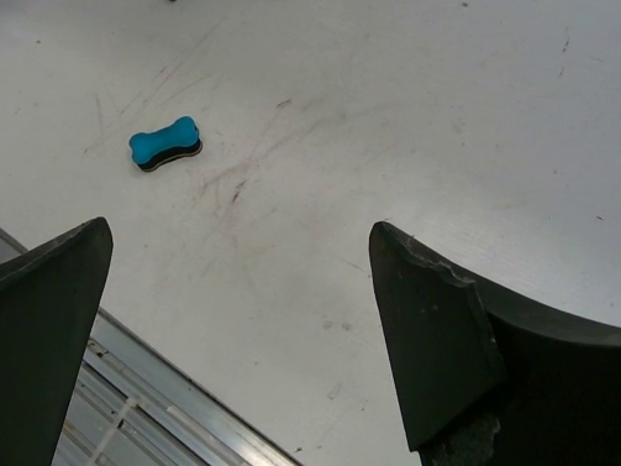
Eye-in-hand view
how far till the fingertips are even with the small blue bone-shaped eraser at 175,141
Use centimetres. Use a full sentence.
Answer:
The approach-axis offset between the TCP and the small blue bone-shaped eraser at 175,141 is 26.1 centimetres.
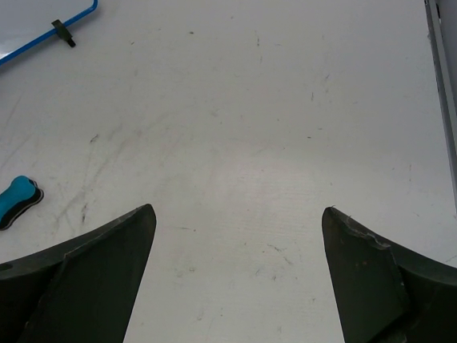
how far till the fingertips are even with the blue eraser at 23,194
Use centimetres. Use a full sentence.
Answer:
The approach-axis offset between the TCP and the blue eraser at 23,194 is 15.5 centimetres.
